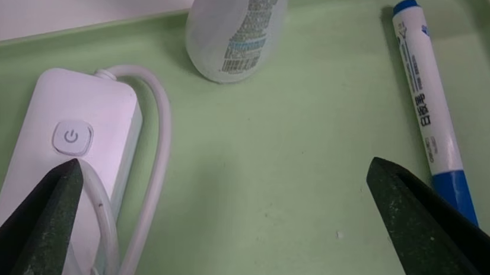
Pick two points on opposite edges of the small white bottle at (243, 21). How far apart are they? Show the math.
True size ≈ 4.3 cm
Edges: (192, 5), (279, 33)
Size in the image = √((279 − 192)² + (33 − 5)²) = 91 px
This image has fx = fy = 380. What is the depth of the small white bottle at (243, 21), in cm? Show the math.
Distance from the camera = focal length × true size ÷ size in the image = 380 × 4.3 ÷ 91 = 18.0 cm
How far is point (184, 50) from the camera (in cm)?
22.1
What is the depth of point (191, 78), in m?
0.219
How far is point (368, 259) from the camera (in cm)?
20.7
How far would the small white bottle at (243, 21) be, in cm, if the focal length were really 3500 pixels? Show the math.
Distance from the camera = focal length × true size ÷ size in the image = 3500 × 4.3 ÷ 91 = 165.4 cm
